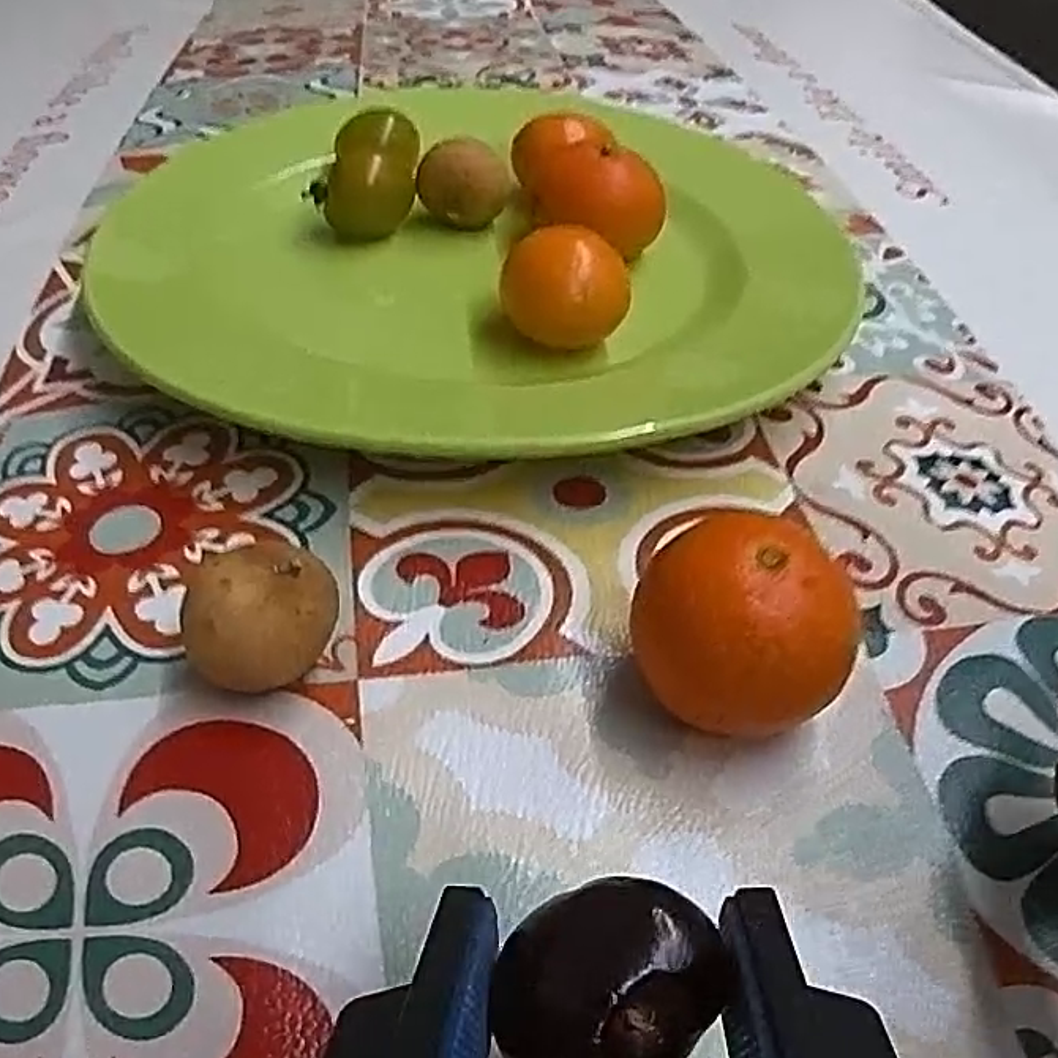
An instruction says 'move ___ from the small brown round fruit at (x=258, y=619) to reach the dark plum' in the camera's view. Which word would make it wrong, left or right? left
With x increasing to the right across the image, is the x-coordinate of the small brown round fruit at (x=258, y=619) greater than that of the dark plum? no
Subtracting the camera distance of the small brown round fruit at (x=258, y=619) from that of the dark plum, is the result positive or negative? negative
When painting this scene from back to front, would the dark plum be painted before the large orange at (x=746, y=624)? no
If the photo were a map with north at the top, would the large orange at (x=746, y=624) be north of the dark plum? yes
